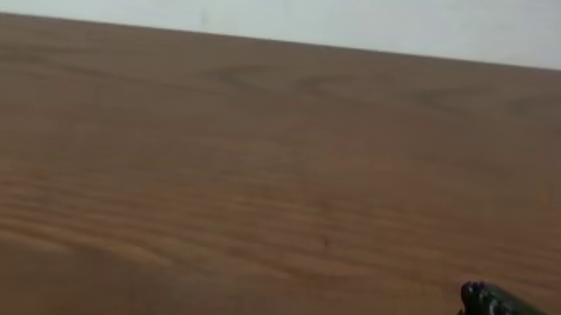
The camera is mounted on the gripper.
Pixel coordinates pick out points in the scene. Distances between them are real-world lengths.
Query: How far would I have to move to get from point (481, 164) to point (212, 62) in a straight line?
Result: 266 mm.
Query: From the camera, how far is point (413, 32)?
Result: 606 mm.
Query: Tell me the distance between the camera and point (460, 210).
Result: 405 mm.
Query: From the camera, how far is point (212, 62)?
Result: 542 mm.
